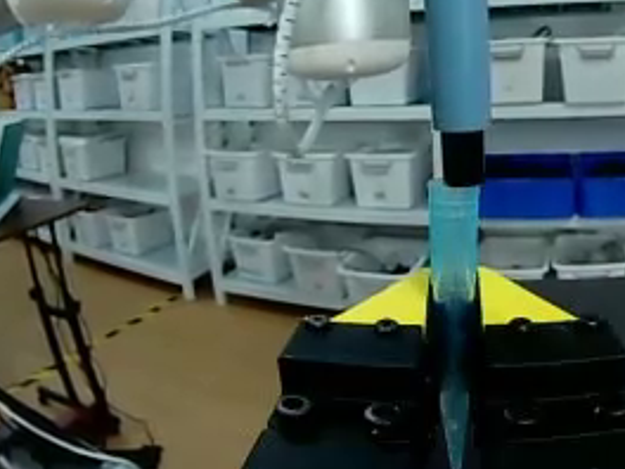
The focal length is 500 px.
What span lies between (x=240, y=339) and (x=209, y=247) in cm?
53.5

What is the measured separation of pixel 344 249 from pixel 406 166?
467 millimetres

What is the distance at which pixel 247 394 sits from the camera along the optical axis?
1792 mm

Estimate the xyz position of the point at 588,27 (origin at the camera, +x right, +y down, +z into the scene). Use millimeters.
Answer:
(1155, -853, 1741)

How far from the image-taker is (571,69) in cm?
145.1

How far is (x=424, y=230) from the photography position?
7.253 feet

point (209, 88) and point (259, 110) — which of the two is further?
point (209, 88)

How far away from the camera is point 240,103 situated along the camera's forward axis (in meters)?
2.26

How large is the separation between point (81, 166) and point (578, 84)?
2759 mm

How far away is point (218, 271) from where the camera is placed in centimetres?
255.1

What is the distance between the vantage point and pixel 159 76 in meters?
2.44

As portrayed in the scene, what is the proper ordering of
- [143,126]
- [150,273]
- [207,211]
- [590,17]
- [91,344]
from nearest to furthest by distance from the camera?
[590,17], [91,344], [207,211], [150,273], [143,126]

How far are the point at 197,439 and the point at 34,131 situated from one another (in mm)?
2955

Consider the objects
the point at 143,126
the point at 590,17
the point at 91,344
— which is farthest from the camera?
the point at 143,126

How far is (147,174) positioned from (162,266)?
0.74 m

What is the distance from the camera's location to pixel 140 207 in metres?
3.05

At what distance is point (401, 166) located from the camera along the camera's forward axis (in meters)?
1.94

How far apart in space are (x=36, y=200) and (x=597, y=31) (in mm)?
2280

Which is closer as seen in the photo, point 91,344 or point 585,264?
point 585,264

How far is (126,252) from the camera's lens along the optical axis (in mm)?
2918

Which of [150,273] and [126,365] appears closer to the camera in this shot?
[126,365]

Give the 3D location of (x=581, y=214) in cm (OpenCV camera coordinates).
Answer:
(95.2, -3.9, 161.7)

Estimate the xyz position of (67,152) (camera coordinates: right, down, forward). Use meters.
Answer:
(-1.598, -0.392, 2.925)
